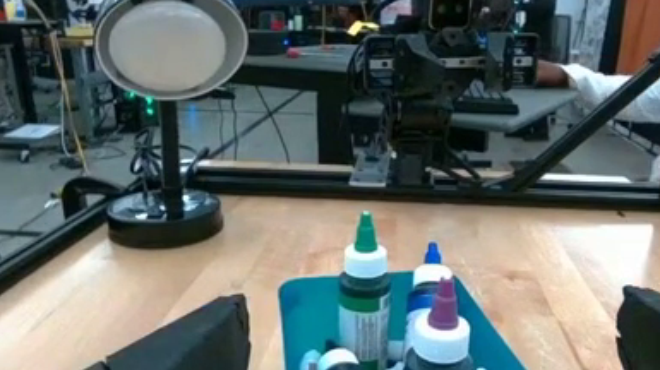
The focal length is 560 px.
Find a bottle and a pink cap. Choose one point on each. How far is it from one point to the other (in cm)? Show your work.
Bottle: at (364, 280), depth ~ 33.1 cm
Pink cap: at (444, 312), depth ~ 25.6 cm
Gap across the image ~ 3.9 cm
Depth gap = 33.1 - 25.6 = 7.5 cm
Distance = sqrt(gap across the image**2 + depth gap**2) = sqrt(3.9**2 + 7.5**2) = 8.5 cm
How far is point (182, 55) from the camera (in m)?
0.483
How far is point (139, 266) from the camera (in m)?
0.556
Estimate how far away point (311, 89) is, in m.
1.126
